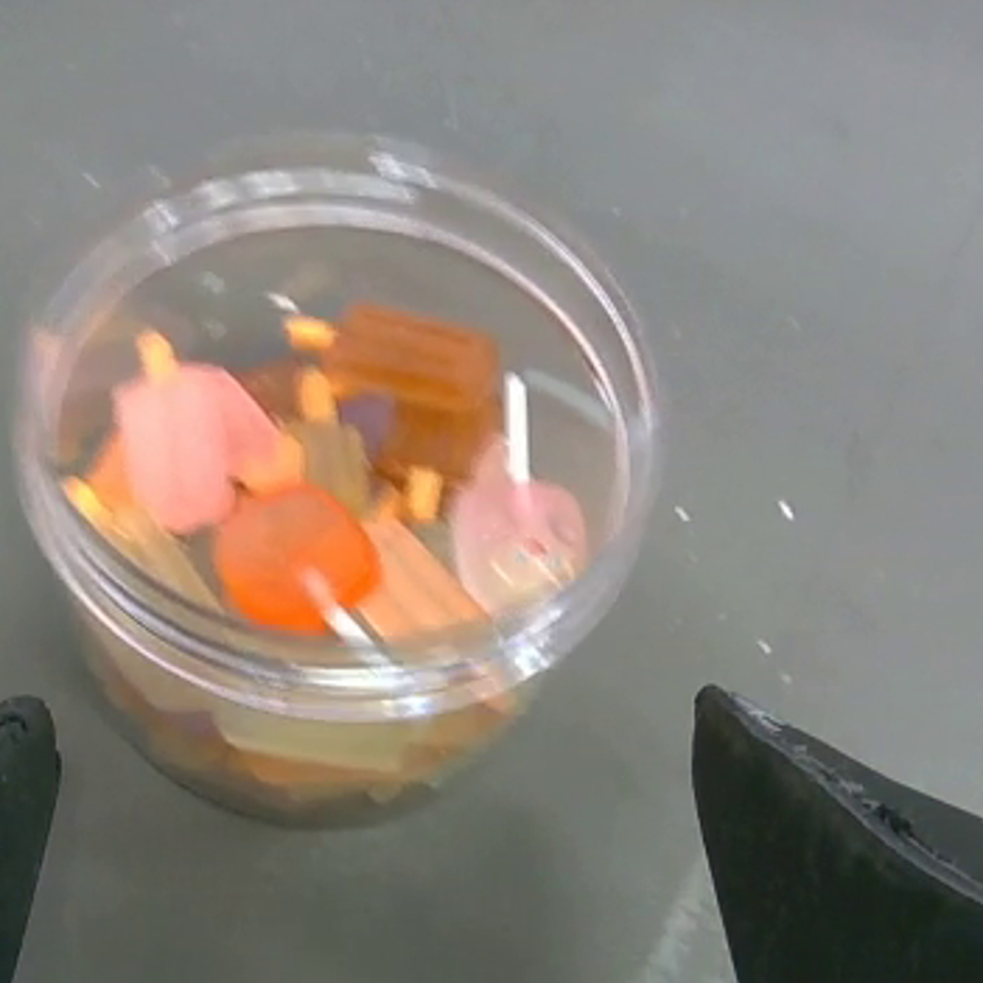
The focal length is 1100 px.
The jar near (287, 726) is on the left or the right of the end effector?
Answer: left
